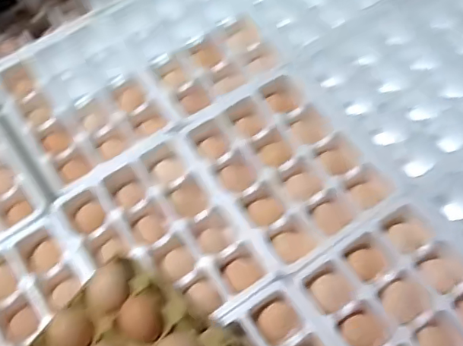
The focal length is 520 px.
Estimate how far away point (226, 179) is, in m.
0.643
